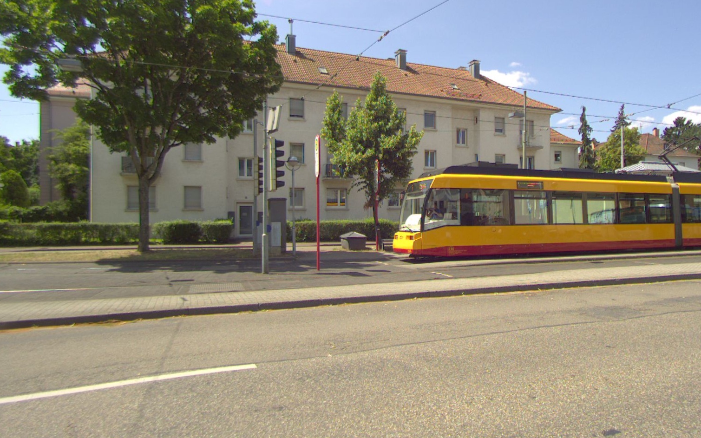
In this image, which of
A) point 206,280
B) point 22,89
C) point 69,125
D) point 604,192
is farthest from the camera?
point 69,125

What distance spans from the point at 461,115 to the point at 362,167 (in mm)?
19546

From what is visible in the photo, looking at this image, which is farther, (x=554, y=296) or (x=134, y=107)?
(x=134, y=107)

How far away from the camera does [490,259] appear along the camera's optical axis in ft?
46.9

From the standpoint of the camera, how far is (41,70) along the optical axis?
1665cm

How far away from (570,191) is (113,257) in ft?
61.4

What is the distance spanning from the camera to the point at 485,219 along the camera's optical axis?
1601 cm

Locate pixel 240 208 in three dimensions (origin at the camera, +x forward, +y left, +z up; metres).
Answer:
(30.56, 7.10, 0.67)

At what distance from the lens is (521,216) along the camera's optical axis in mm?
16470

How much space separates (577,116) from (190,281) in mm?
54640

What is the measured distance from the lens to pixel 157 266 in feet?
45.5

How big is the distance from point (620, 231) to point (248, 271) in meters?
15.0

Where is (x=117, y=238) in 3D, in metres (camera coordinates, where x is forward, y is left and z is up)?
(24.01, 11.68, -0.90)

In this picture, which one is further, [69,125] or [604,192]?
[69,125]

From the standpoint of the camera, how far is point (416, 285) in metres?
8.46

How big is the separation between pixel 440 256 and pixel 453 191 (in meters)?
2.55

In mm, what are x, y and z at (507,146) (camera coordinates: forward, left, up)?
(36737, -13033, 5785)

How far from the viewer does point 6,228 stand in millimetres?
22449

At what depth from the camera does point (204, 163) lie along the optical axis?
95.0ft

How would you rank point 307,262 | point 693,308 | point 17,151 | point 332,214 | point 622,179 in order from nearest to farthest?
point 693,308
point 307,262
point 622,179
point 332,214
point 17,151

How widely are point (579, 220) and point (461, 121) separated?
20088 mm

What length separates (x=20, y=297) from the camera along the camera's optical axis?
884 cm

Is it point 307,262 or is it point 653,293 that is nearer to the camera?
point 653,293
